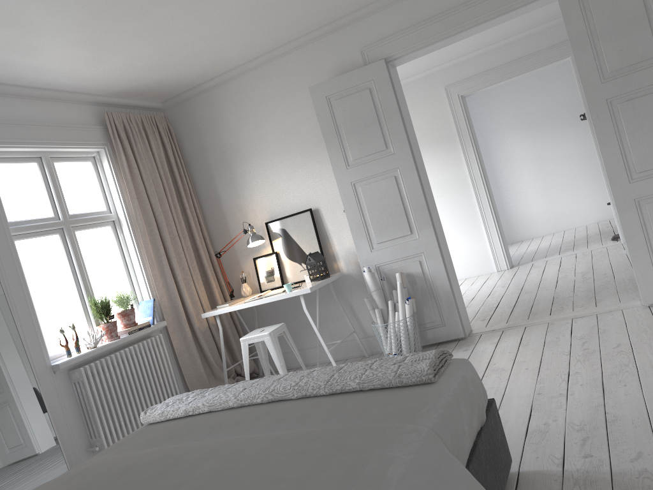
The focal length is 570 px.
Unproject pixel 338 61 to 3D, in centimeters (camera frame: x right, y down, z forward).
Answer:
(10, -152, 473)

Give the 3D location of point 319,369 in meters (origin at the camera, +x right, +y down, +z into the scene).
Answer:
(-0.03, 0.55, 2.46)

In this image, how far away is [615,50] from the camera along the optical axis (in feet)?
12.6

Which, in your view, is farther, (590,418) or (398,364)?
(590,418)

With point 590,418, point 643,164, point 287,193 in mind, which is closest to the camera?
point 590,418

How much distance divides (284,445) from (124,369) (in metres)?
2.93

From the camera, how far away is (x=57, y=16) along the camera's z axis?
326cm

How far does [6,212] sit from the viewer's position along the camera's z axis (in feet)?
12.9

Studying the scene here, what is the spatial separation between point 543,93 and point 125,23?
25.3ft

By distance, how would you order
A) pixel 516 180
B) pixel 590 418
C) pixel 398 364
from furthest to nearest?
1. pixel 516 180
2. pixel 590 418
3. pixel 398 364

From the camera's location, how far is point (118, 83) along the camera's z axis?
181 inches

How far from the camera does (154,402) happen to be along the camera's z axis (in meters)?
4.36

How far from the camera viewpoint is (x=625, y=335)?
358 cm

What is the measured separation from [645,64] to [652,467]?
2.82m

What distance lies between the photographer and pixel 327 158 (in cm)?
490

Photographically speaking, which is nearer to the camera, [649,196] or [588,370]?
[588,370]

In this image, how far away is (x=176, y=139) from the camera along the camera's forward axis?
552 centimetres

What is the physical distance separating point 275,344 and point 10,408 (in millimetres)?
1828

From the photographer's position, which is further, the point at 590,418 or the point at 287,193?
the point at 287,193

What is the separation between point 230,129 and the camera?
207 inches

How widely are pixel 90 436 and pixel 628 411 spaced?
11.0 feet

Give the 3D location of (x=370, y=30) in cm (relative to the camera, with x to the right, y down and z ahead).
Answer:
(36, -172, 458)

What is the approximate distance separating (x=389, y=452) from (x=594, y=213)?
898cm
